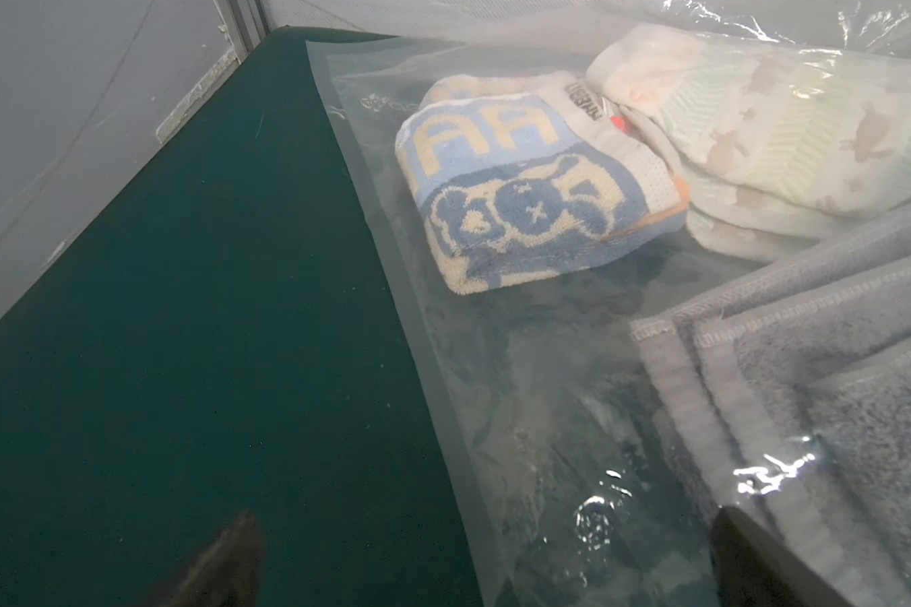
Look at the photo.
The pastel cloth at (x=540, y=192) lies roughly 16 centimeters from the fingertips.
